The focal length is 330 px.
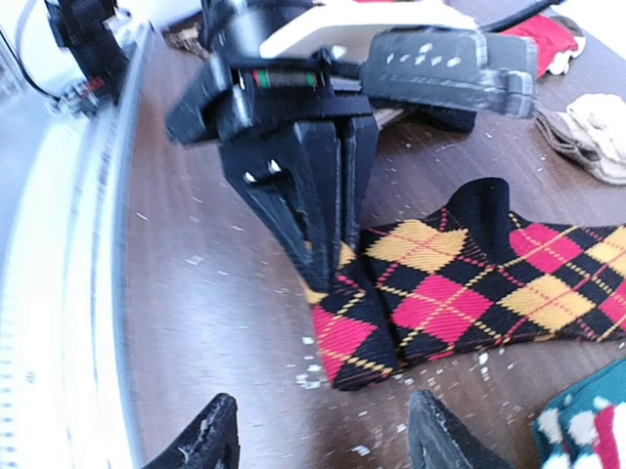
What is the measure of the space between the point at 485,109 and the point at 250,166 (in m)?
0.103

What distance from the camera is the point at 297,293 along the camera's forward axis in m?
0.178

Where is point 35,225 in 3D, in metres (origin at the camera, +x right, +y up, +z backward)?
(-0.259, 0.006, -0.229)

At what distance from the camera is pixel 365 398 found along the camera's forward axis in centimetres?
14.4

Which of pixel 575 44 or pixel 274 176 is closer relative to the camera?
pixel 274 176

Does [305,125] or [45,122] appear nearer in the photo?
[305,125]

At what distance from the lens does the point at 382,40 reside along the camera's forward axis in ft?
0.280

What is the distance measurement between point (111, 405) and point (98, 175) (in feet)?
0.662

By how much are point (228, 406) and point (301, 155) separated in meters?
0.090

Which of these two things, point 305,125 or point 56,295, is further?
point 56,295

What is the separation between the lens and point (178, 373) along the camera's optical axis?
0.157 m

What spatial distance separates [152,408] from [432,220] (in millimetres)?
188

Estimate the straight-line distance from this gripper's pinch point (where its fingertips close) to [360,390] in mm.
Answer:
61

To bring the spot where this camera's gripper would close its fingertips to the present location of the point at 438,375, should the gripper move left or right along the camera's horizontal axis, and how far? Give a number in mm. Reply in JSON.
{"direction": "right", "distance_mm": 58}

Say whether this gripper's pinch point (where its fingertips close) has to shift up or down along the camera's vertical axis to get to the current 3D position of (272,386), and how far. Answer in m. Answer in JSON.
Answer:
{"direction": "down", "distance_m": 0.021}

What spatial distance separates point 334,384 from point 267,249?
93mm

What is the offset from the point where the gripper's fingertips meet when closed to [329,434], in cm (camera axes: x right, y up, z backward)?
(0.4, -4.0, -4.4)

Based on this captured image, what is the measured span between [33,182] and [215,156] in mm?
227

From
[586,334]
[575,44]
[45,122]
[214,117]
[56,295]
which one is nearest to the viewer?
[214,117]

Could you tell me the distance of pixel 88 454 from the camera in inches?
5.07

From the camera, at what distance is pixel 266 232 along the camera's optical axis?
0.202 m

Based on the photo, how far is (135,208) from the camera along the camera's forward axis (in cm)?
22.6

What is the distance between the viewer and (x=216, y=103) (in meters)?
0.110

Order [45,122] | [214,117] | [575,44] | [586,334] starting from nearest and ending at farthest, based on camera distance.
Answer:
[214,117] < [586,334] < [575,44] < [45,122]

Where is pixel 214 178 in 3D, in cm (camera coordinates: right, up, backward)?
(-7.5, 3.9, -23.2)

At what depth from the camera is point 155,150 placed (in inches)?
10.23

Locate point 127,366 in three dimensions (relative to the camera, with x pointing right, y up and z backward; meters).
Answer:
(-0.110, -0.078, -0.160)
